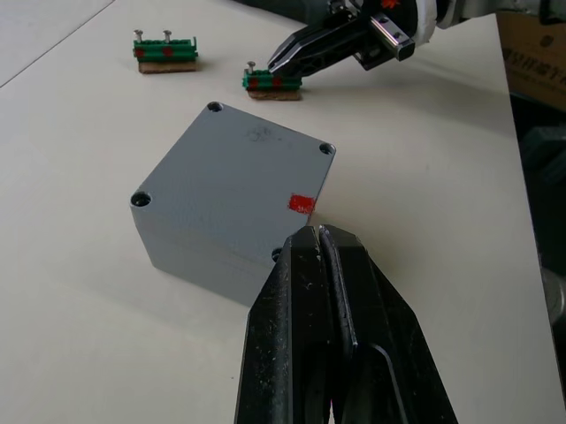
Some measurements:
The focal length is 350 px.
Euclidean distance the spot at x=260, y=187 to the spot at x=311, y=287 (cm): 9
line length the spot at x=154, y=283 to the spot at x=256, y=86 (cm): 17
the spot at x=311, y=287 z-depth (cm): 7
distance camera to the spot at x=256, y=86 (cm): 27
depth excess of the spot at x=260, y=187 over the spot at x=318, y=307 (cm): 9
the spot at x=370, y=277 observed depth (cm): 7
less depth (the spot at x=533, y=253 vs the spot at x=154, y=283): spot at x=154, y=283
